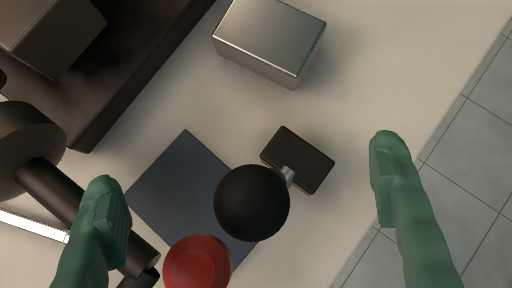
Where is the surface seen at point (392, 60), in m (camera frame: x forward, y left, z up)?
(0.484, -0.196, 0.120)

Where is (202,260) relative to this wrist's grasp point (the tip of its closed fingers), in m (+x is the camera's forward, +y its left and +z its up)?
(-0.024, 0.019, -0.034)

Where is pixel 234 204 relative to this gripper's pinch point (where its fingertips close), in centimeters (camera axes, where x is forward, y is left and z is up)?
(0.6, 0.7, -1.4)

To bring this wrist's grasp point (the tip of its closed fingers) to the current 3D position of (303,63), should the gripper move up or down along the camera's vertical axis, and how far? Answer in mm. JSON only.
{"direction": "up", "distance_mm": 122}

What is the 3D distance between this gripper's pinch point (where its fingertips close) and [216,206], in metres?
0.028

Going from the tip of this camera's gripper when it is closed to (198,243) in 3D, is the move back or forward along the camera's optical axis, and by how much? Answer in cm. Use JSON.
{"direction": "back", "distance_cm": 1.9}

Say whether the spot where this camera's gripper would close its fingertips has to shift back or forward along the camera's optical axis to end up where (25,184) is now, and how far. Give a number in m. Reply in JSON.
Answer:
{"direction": "forward", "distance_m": 0.149}

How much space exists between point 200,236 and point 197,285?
0.021m

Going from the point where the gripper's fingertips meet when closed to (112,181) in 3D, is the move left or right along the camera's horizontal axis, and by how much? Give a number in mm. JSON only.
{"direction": "left", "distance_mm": 65}

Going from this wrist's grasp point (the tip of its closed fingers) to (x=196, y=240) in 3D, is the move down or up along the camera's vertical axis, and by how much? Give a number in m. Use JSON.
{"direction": "down", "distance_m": 0.026}

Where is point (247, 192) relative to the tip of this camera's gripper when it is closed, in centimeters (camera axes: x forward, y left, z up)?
(0.5, 0.0, -0.7)

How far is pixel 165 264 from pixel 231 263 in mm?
31

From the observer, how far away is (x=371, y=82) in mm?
479

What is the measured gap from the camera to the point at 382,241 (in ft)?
3.861

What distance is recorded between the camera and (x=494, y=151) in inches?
47.96

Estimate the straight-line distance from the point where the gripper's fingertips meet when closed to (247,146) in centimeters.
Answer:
29.5

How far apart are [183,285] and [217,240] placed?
0.025 m

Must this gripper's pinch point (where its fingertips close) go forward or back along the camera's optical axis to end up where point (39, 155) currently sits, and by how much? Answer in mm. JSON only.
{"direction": "forward", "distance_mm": 164}

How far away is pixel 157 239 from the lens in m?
0.451

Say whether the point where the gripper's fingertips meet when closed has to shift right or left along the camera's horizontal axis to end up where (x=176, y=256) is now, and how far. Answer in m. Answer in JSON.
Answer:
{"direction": "left", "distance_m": 0.031}
